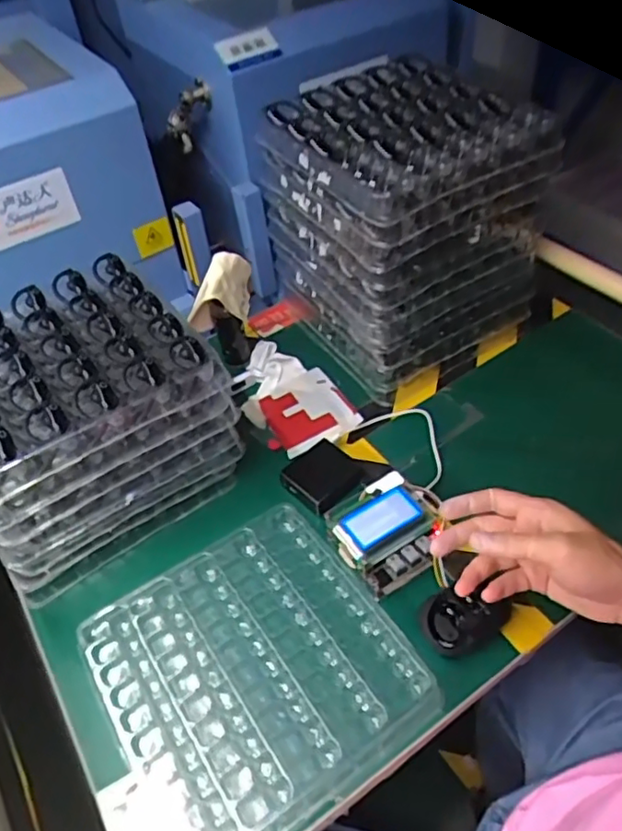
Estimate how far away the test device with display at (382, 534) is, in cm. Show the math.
Edges: (347, 565), (431, 504)
True size ~ 11.1 cm
Size in the image = sqrt((431 - 347)**2 + (565 - 504)**2) = 104 px
Focal length ~ 630 px
Distance from the camera = focal length * true size / size in the image = 630 * 11.1 / 104 = 67.2 cm
